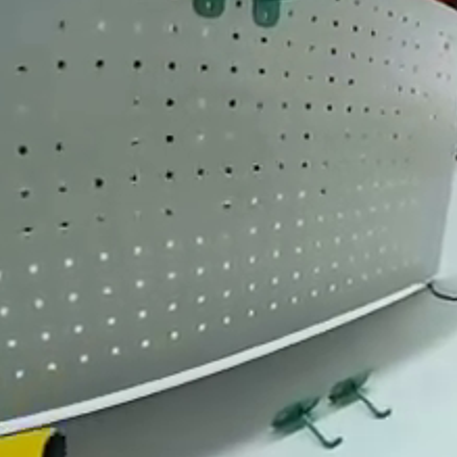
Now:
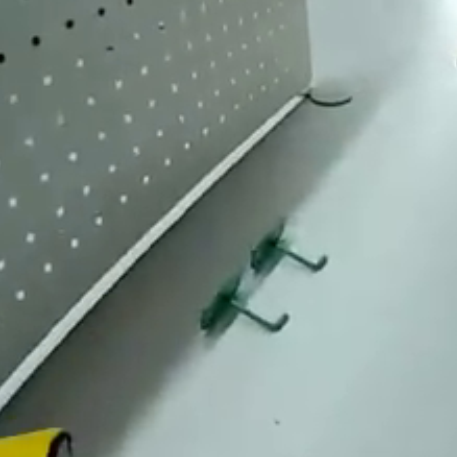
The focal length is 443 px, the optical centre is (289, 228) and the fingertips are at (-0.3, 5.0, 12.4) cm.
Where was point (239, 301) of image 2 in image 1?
[310, 418]
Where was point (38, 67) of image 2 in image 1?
[225, 191]
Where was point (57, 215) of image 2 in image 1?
[197, 301]
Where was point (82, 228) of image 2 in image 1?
[212, 319]
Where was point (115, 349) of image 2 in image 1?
[197, 415]
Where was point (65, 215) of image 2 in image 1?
[203, 304]
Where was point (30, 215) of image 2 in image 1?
[178, 291]
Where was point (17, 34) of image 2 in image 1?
[219, 161]
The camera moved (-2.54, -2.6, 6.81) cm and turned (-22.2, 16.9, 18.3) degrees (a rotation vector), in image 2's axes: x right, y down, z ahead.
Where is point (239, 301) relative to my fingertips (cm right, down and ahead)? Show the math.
Same point in image 1: (310, 418)
Lens distortion: too large to triangulate
Estimated depth ≈ 28.4 cm
Right of the camera = (x − centre x) × depth ÷ focal length = (239 − 289) × 28.4 ÷ 443 = -3.2 cm
Down from the camera = (y − centre y) × depth ÷ focal length = (301 − 228) × 28.4 ÷ 443 = 4.7 cm
From the fingertips = (right, down, depth) − fingertips = (-3.2, 4.7, 28.4) − (-0.3, 5.0, 12.4) = (-2.9, -0.3, 16.0) cm
Between the fingers? no
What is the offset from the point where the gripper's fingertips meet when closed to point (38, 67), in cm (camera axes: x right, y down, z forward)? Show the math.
Same point in image 1: (225, 191)
Lens distortion: too large to triangulate
Estimated depth ≈ 20.7 cm
Right of the camera ≈ -14.0 cm
Down from the camera ≈ -9.0 cm
From the fingertips = (right, down, depth) − fingertips = (-14.0, -9.0, 20.7) − (-0.3, 5.0, 12.4) = (-13.7, -14.0, 8.3) cm
Between the fingers? no
